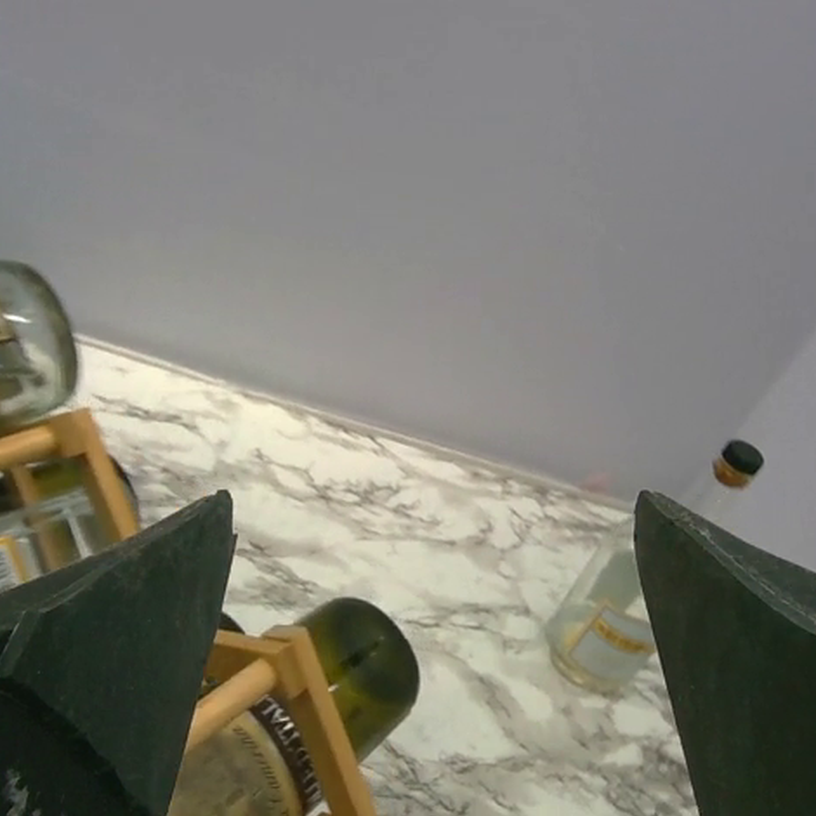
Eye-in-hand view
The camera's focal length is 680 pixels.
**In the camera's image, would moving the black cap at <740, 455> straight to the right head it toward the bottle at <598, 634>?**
no

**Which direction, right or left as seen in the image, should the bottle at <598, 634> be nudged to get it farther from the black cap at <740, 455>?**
left

